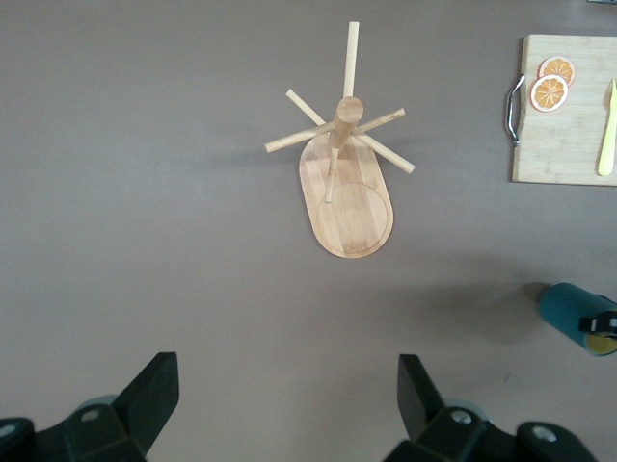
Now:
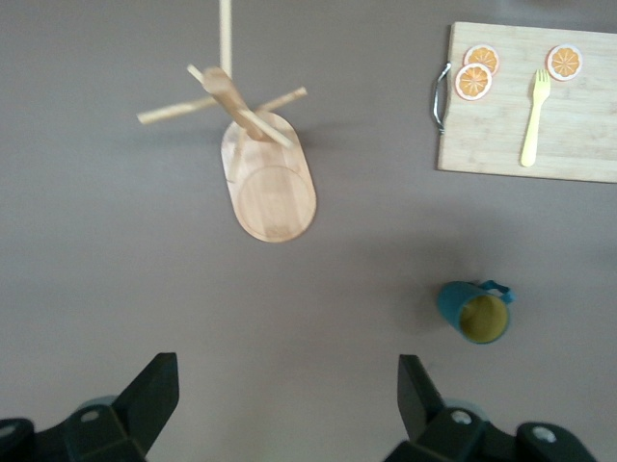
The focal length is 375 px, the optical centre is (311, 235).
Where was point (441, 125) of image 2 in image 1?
[515, 137]
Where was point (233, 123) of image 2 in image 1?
[311, 142]
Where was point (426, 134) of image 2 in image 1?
[500, 146]
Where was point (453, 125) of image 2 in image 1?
[529, 137]
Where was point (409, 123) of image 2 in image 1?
[483, 136]
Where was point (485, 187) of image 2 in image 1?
[560, 197]
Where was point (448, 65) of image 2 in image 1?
[522, 78]
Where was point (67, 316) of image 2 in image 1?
[146, 336]
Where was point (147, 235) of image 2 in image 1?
[224, 254]
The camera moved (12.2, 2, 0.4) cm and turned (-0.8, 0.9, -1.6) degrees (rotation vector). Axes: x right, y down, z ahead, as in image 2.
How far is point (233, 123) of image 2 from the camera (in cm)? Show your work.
Same point in image 1: (311, 142)
Lens distortion: small
Without the rotation = (311, 142) rotated by (0.8, -0.9, 1.6) degrees = (308, 136)
Disparity in x = 308 - 233 = 75 px
Pixels from centre = 308 - 311 = -3 px
Depth = (focal length * move right - pixels from centre * move ahead) / disparity = (375 * 12.2 - (-3) * 0.4) / 75 = (4575 - (-1.2)) / 75 = 4576.2 / 75 = 61.0 cm
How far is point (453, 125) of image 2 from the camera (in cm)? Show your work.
Same point in image 1: (529, 137)
Lens distortion: small
Without the rotation = (529, 137) rotated by (0.8, -0.9, 1.6) degrees = (525, 138)
Disparity in x = 525 - 453 = 72 px
Pixels from centre = 525 - 311 = 214 px
Depth = (focal length * move right - pixels from centre * move ahead) / disparity = (375 * 12.2 - 214 * 0.4) / 72 = (4575 - 85.6) / 72 = 4489.4 / 72 = 62.4 cm
